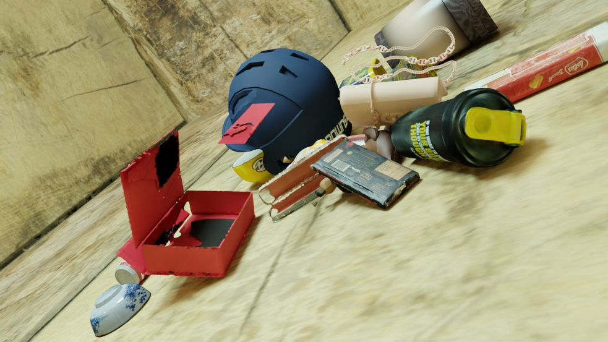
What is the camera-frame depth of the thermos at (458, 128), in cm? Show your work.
Edges: (391, 128), (526, 127)
Real span across the view ≈ 17.6 cm
Span in the image = √((526 − 391)² + (128 − 127)²) = 135 px
Focal length ≈ 570 px
Depth = focal length × real span / span in the image = 570 × 17.6 / 135 = 74.3 cm
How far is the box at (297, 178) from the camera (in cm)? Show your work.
Edges: (345, 135), (274, 221)
Real span across the view ≈ 18.9 cm
Span in the image = √((345 − 274)² + (221 − 135)²) = 112 px
Depth = focal length × real span / span in the image = 570 × 18.9 / 112 = 96.2 cm
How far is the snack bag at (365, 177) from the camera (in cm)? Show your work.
Edges: (311, 165), (419, 177)
Real span across the view ≈ 15.4 cm
Span in the image = √((419 − 311)² + (177 − 165)²) = 109 px
Depth = focal length × real span / span in the image = 570 × 15.4 / 109 = 80.5 cm
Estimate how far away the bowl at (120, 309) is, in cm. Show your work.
Edges: (93, 332), (149, 291)
Real span across the view ≈ 12.0 cm
Span in the image = √((149 − 93)² + (332 − 291)²) = 69 px
Depth = focal length × real span / span in the image = 570 × 12.0 / 69 = 99.1 cm
